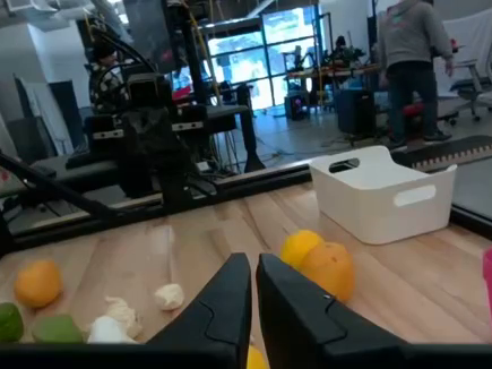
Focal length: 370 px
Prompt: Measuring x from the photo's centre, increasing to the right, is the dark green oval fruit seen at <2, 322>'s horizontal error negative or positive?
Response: Negative.

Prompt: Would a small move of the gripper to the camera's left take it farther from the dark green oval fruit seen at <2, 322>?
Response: No.

